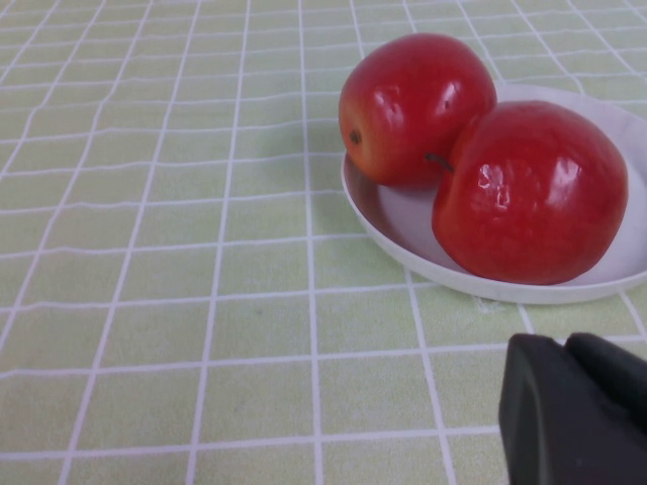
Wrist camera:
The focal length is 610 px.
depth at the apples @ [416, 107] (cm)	29.1
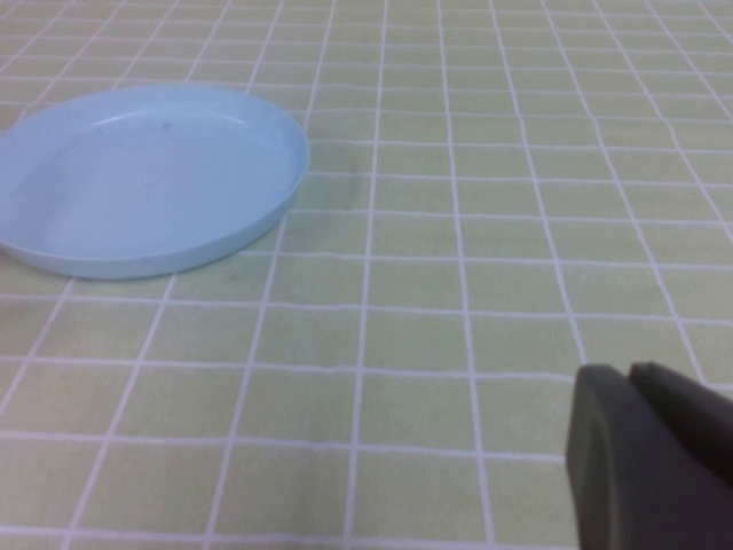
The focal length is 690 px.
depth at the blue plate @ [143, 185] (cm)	39.5
